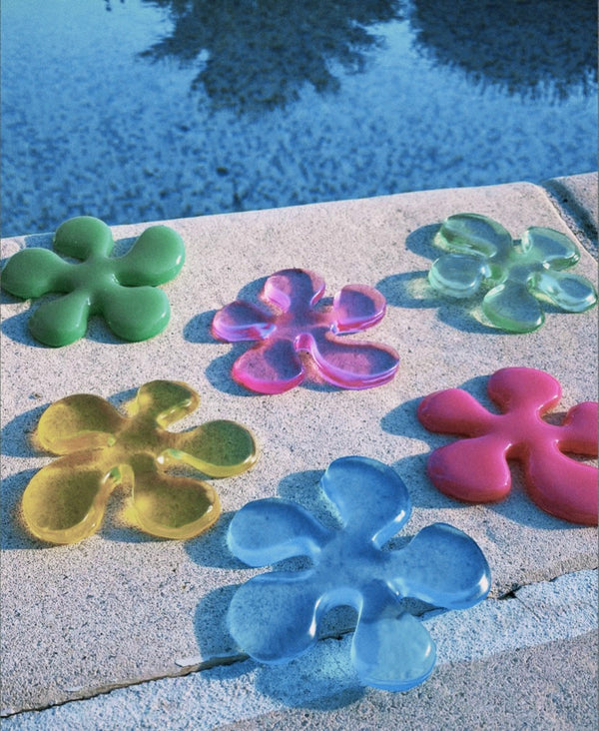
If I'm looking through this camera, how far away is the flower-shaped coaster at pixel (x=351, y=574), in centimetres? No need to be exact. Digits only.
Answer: 58
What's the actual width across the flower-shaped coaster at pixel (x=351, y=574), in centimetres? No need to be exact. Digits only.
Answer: 12
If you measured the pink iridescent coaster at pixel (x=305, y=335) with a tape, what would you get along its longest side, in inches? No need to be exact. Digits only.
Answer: 4
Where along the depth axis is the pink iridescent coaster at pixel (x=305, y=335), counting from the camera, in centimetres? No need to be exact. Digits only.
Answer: 70
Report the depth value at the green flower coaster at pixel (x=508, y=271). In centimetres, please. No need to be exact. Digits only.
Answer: 74
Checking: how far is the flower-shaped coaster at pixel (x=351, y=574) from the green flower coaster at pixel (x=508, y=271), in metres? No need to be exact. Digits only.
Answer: 0.24
